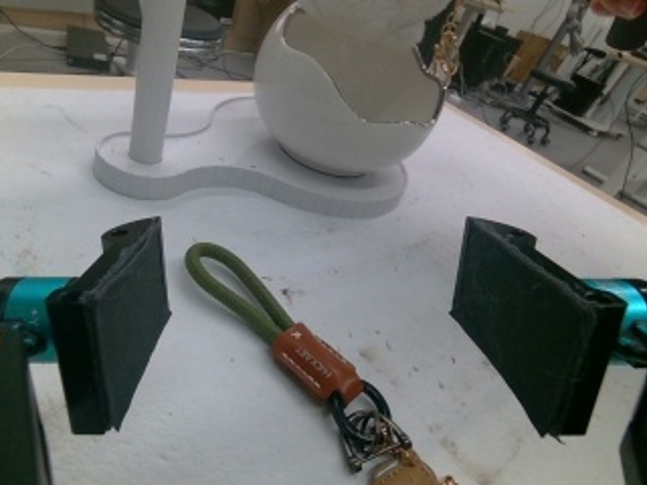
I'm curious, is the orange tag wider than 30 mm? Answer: Nope.
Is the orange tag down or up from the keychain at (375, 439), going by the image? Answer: Up.
